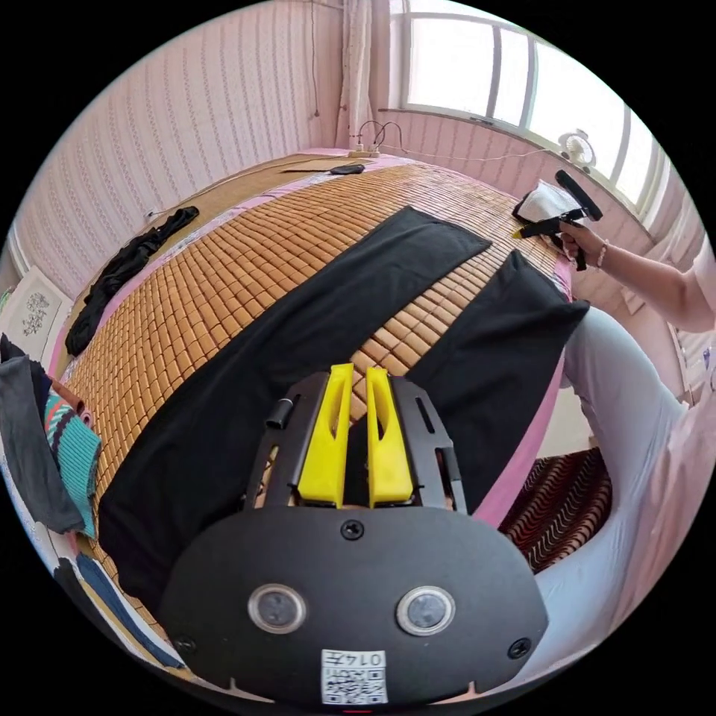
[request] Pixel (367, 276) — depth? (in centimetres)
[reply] About 37.1 cm
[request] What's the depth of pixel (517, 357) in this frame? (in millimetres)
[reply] About 286 mm
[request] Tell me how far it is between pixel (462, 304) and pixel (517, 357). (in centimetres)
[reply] About 13.2 cm
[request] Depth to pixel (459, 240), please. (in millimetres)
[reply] About 435 mm
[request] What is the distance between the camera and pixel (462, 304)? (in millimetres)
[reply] About 337 mm
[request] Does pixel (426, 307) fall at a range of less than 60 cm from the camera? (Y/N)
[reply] Y
